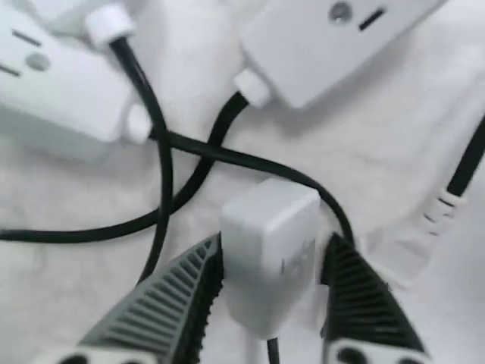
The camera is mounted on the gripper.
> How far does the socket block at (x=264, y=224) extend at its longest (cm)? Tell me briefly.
It comes to about 5.5 cm.
